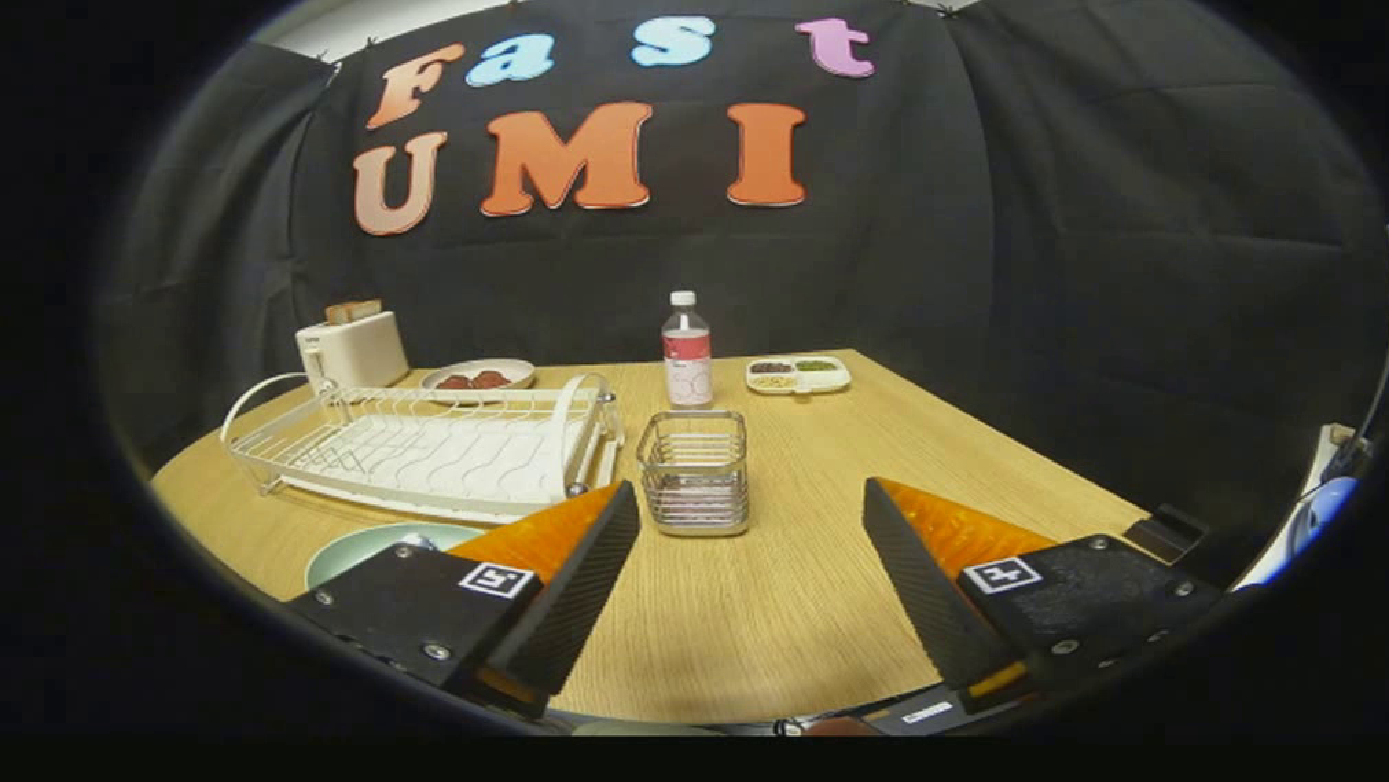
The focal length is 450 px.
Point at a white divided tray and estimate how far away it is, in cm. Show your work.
Position in the image: (797, 374)
Opposite edges: (745, 375), (851, 375)
Size in pixels = 851 - 745 = 106 px
Physical size ≈ 15.9 cm
Depth = focal length * physical size / size in pixels = 450 * 15.9 / 106 = 67.5 cm
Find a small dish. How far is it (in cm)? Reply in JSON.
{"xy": [478, 377], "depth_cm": 66.0}
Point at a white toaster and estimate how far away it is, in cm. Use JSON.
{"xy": [352, 349], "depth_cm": 52.1}
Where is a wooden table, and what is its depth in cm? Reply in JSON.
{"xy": [739, 619], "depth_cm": 20.9}
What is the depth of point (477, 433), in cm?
45.3
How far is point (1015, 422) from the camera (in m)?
0.831
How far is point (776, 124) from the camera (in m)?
0.794
